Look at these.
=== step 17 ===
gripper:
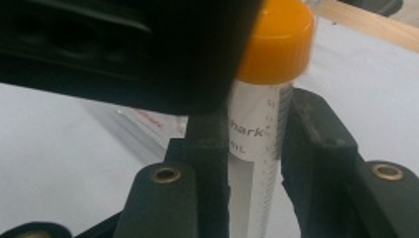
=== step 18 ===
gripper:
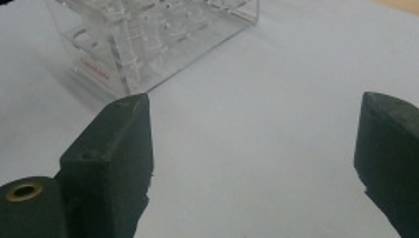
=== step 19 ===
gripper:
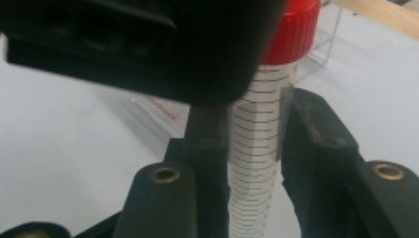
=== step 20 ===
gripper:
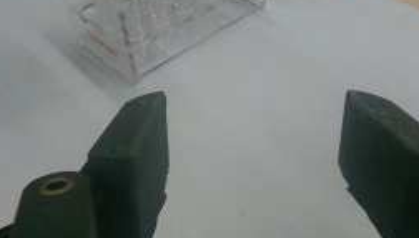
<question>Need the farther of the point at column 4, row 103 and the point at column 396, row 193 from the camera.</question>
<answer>the point at column 4, row 103</answer>
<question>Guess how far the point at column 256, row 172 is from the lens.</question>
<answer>approx. 0.220 meters</answer>
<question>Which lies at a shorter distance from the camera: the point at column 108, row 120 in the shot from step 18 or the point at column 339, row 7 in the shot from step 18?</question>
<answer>the point at column 108, row 120 in the shot from step 18</answer>
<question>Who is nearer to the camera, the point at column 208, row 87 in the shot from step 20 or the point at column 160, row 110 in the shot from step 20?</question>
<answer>the point at column 160, row 110 in the shot from step 20</answer>
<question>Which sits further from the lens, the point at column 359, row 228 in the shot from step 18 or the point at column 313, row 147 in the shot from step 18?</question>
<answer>the point at column 313, row 147 in the shot from step 18</answer>
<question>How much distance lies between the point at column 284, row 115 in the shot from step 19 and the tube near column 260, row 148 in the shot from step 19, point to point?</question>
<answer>approx. 0.011 meters</answer>
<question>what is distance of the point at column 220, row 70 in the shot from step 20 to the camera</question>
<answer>approx. 0.285 meters</answer>
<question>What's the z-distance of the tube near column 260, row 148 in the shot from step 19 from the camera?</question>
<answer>approx. 0.088 meters</answer>
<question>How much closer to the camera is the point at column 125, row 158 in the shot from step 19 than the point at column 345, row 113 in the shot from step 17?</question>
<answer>0.040 meters</answer>
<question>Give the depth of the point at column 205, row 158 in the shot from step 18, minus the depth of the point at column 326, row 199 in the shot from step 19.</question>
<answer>0.156 meters</answer>
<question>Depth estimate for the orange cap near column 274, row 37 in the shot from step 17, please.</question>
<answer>approx. 0.065 meters</answer>
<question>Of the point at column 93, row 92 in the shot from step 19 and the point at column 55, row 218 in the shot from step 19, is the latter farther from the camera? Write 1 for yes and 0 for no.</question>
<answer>0</answer>
